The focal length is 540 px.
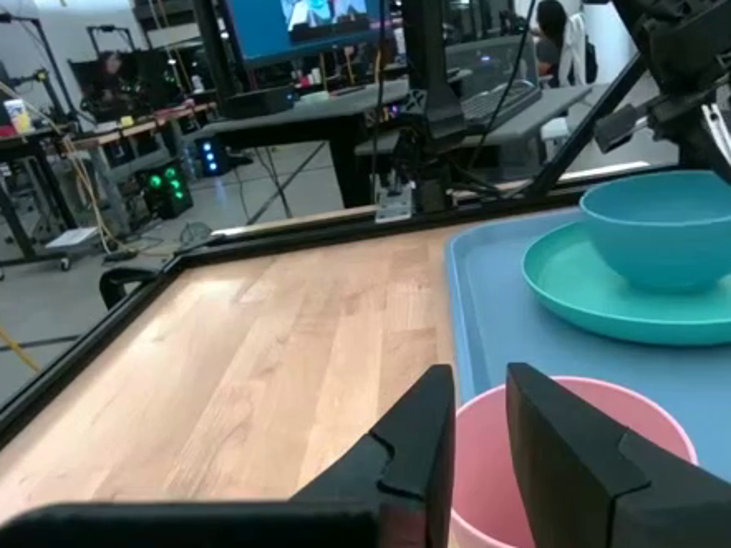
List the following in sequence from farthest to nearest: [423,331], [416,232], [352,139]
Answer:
[352,139]
[416,232]
[423,331]

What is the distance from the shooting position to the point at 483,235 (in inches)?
24.55

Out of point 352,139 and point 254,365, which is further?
point 352,139

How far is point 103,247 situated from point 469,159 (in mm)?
4096

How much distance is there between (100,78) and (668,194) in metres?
4.534

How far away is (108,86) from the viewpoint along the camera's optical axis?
4.196 m

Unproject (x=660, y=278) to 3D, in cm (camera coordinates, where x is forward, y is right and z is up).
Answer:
(40.2, 23.4, -0.4)

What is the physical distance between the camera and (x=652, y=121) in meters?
0.420

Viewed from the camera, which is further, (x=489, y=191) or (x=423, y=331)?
(x=489, y=191)

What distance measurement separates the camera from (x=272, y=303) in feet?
2.014

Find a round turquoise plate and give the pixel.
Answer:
(688, 320)

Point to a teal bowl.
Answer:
(677, 224)

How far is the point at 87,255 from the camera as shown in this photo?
433.4 cm

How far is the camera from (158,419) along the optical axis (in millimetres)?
444

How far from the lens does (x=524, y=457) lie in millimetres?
87

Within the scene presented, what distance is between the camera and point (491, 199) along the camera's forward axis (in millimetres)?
754

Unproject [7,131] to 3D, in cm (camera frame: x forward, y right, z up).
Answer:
(394.2, -242.2, 96.8)

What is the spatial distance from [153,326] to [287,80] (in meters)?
0.908

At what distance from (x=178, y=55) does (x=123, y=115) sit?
685 mm
